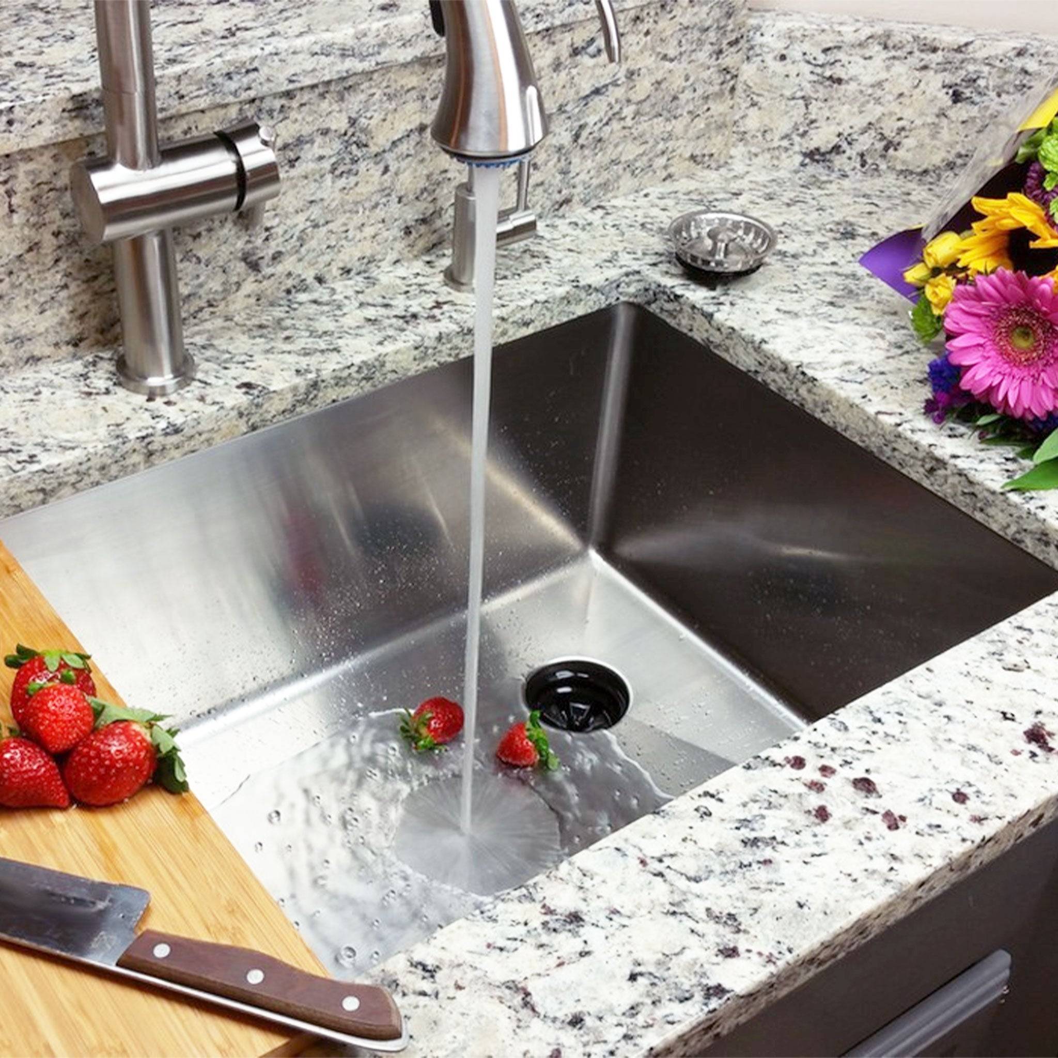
The distance from the camera to the stainless steel sink strainer at column 720, row 243 is 1.5 m.
Between pixel column 745, row 820 and the strawberry in sink at column 527, row 746, the one lying at greater depth is the strawberry in sink at column 527, row 746.
The wooden knife handle at column 266, row 983 and the stainless steel sink strainer at column 720, row 243 sit about 0.7 m from each other.
Along the camera's viewing axis, the wooden knife handle at column 266, row 983 is 1.0 m out.
In camera coordinates, the strawberry at column 123, row 757 has a depth of 1.1 m.
